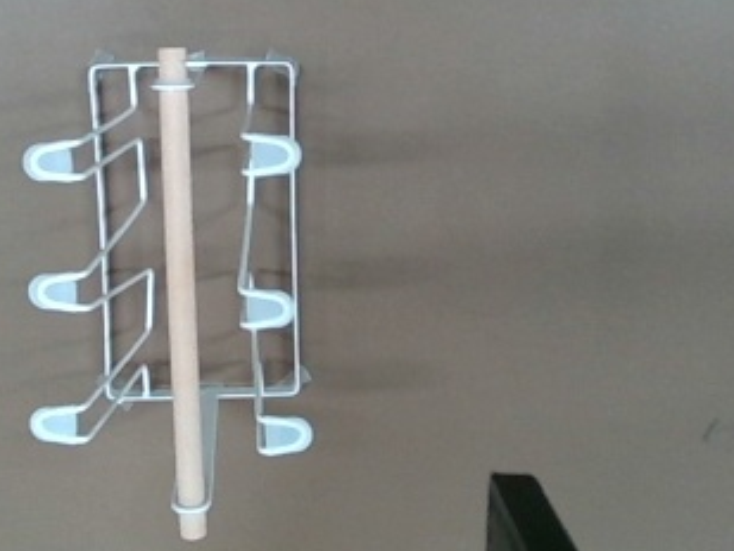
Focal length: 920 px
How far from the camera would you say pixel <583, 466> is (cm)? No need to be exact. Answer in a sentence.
I'd estimate 70 centimetres.

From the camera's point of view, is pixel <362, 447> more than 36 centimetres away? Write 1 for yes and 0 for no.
1

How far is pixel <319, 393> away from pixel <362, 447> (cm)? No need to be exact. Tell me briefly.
About 5 centimetres, straight-line.

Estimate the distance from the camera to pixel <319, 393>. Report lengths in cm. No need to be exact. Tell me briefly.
Estimated at 66 centimetres.

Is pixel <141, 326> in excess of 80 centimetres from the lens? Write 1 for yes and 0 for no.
0

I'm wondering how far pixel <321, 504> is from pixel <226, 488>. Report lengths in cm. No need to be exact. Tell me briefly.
About 7 centimetres, straight-line.

